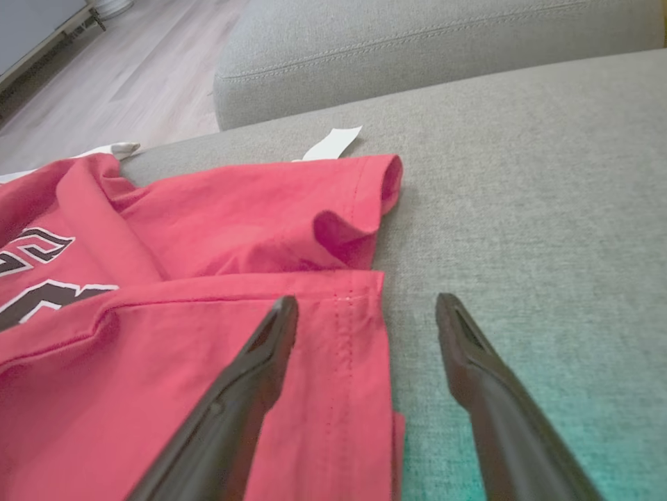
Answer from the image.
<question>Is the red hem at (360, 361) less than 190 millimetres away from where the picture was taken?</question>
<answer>yep</answer>
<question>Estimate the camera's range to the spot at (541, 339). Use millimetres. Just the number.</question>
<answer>103</answer>
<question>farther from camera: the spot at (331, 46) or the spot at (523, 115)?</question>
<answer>spot at (331, 46)</answer>
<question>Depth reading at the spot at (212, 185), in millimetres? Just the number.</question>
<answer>186</answer>
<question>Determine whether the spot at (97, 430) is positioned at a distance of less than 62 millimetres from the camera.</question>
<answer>nope</answer>
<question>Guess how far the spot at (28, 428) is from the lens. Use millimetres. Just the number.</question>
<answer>128</answer>
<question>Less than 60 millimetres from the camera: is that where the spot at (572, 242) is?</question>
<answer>nope</answer>
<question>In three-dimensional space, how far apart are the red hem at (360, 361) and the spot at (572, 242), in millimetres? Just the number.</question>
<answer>91</answer>
